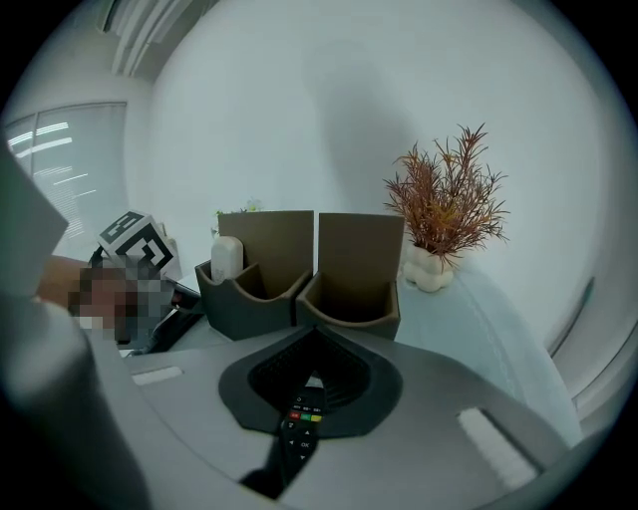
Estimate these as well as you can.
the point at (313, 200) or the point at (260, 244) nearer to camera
The point at (260, 244).
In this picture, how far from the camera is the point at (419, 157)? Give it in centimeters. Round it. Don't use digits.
Twenty-six centimetres.
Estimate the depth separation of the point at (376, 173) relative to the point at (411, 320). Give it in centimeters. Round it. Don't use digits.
Eleven centimetres.
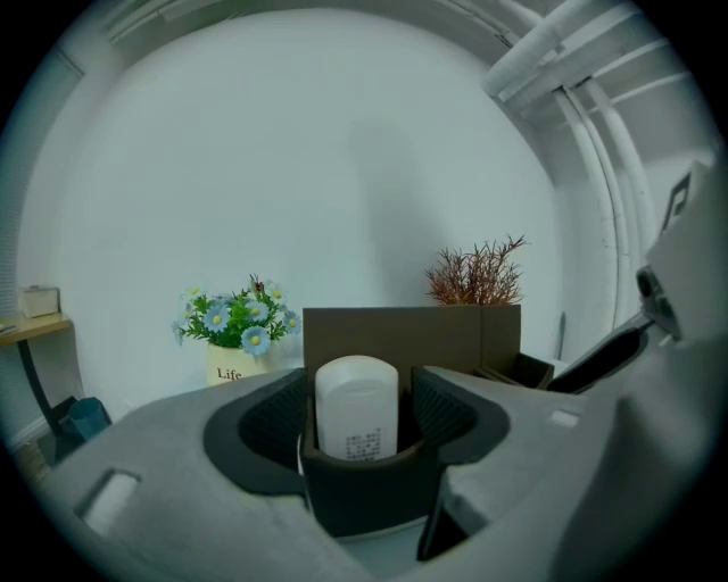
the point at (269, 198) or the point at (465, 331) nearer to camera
The point at (465, 331).
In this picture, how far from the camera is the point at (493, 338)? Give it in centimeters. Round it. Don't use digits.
Fifteen centimetres.
